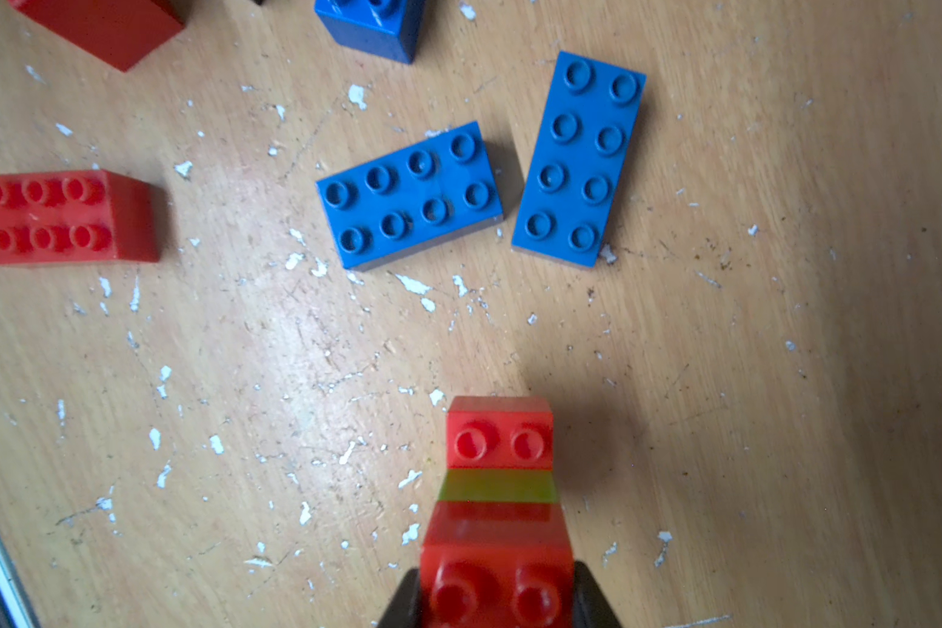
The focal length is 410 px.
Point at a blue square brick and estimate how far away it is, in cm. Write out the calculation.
Location: (594, 92)
Edges: (534, 149), (621, 171)
Span in the image = √((621 - 534)² + (171 - 149)²) = 90 px
Actual span ≈ 3.1 cm
Depth = focal length × actual span / span in the image = 410 × 3.1 / 90 = 14.1 cm
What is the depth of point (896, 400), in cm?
16.7
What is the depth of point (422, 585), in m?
0.083
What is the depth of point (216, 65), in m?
0.165
